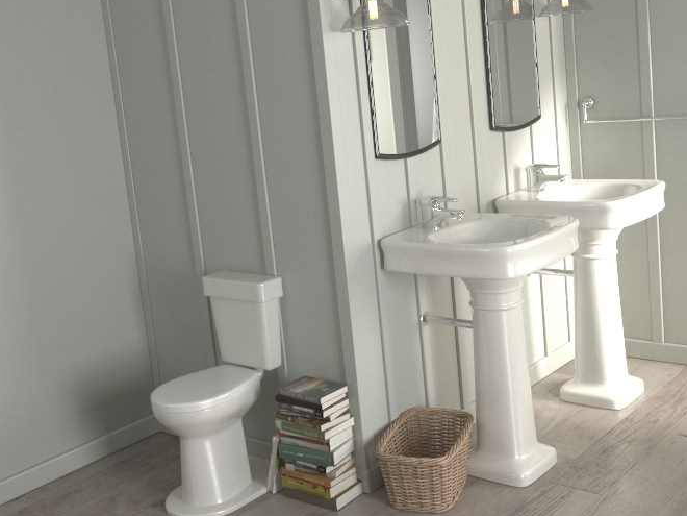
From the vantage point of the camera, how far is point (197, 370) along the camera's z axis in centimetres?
387

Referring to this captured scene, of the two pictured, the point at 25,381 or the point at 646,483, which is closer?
the point at 646,483

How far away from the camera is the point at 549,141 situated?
4327mm

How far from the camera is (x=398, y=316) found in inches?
137

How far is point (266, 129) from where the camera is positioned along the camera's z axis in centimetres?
331

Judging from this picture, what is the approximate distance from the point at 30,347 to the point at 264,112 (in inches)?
52.4

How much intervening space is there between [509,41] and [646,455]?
68.8 inches

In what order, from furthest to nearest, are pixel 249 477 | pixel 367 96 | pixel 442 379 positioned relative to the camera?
pixel 442 379
pixel 249 477
pixel 367 96

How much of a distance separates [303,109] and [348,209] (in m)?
0.38

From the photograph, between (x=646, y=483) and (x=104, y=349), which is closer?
(x=646, y=483)

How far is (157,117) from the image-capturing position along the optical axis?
3.67 metres

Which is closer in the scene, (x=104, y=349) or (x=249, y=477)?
(x=249, y=477)

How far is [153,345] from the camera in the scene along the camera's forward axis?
4.02 m

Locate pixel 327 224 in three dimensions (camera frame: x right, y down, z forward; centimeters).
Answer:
(-6, -12, 323)

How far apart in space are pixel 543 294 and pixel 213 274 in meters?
1.63

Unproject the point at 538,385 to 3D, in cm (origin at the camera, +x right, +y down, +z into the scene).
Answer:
(88, 57, 430)

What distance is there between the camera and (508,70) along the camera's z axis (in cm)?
397

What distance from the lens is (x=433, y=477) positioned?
3.15 meters

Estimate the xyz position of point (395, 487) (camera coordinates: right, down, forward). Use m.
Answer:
(0.17, 0.78, 3.21)

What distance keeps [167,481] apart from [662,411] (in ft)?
6.63

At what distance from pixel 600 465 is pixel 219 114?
190 centimetres

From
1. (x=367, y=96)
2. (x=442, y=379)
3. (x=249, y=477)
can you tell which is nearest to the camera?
(x=367, y=96)

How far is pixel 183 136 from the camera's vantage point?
358cm
